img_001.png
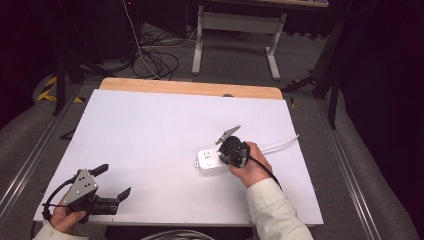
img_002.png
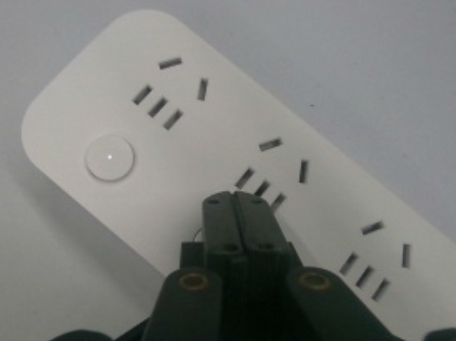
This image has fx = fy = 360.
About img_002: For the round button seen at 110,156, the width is 1.4cm.
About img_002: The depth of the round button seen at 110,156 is 10.9cm.
